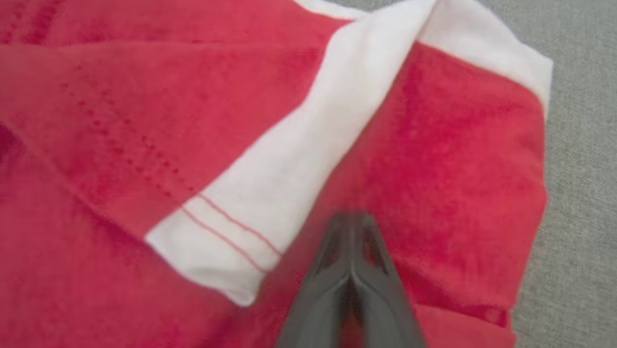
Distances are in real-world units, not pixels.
A straight line from the point at 609,206 to the point at 604,33 would be 4.0 inches long.
The Euclidean distance from the point at 540,290 to the point at 561,341 measures 0.7 inches.
Looking through the camera, the point at 561,341 is about 3.9 inches away.
Between the point at 543,334 and the point at 554,288, the distance is 0.7 inches.
The point at 609,206 appears at a camera distance of 4.6 inches.
Between the point at 604,33 and the point at 543,334, the lens is nearest to the point at 543,334.
The point at 540,290 lies at roughly 4.2 inches from the camera.
